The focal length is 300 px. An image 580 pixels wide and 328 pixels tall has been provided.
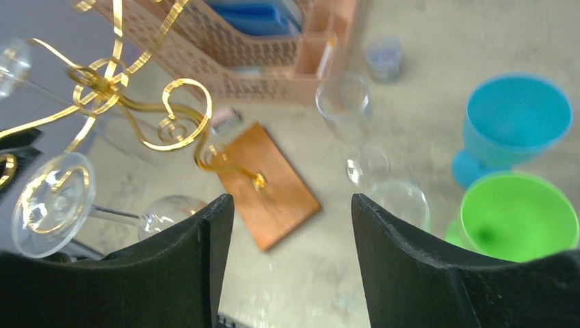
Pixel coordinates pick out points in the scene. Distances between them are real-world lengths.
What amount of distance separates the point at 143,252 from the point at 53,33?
0.836 metres

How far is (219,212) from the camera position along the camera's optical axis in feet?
0.387

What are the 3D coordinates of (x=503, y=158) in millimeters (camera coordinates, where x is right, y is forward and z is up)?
(206, 291, 10)

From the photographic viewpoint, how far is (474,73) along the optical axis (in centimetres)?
47.6

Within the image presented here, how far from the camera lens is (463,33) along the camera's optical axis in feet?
1.662

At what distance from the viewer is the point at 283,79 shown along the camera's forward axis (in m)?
0.499

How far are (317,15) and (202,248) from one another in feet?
1.740

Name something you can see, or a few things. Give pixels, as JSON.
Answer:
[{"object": "rack", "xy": [137, 102]}]

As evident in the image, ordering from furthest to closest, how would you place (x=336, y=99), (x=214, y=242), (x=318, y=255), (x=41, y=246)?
(x=318, y=255) → (x=336, y=99) → (x=41, y=246) → (x=214, y=242)

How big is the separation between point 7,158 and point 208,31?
0.375m

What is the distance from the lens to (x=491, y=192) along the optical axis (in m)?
0.283

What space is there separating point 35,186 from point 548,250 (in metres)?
0.398

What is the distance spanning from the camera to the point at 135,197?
24.88 inches

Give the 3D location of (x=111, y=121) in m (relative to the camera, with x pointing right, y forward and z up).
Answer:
(-0.466, 0.748, 0.121)

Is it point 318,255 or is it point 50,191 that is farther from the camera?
point 318,255

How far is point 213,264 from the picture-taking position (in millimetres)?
109

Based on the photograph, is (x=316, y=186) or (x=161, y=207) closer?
(x=161, y=207)

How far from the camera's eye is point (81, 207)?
0.610 feet
